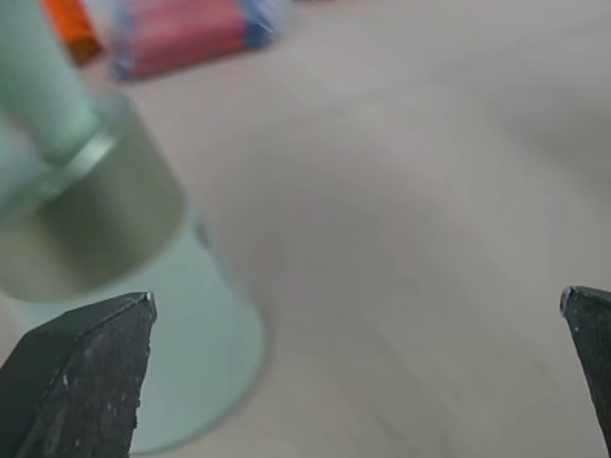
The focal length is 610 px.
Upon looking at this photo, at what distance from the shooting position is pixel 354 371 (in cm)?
21.0

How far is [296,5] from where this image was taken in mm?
558

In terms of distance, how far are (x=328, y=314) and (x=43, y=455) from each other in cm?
17.8

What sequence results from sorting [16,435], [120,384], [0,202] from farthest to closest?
[0,202], [120,384], [16,435]

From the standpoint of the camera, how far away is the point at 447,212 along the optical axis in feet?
0.893

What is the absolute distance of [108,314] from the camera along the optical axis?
0.084 meters

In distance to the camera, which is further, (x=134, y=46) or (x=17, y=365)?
(x=134, y=46)

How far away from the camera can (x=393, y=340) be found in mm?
218

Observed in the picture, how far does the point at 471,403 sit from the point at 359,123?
0.209 m

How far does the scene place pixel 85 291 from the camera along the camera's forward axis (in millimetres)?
180

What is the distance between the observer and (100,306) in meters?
0.089

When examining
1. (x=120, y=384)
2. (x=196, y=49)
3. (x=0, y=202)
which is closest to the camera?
(x=120, y=384)

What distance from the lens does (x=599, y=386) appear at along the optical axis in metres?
0.089

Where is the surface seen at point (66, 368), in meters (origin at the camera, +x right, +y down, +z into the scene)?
(-0.027, 0.016, 0.069)

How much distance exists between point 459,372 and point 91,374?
0.492 ft

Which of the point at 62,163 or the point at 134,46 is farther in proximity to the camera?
the point at 134,46

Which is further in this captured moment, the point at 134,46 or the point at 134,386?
the point at 134,46

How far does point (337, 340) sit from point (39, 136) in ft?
0.393

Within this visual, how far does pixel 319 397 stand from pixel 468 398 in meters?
0.050

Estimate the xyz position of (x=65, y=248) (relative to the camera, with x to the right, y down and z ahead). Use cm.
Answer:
(-6.8, 0.6, 17.4)

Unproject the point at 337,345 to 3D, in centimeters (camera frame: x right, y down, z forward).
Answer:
(1.2, 4.3, 22.1)

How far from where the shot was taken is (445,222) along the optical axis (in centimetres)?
26.7
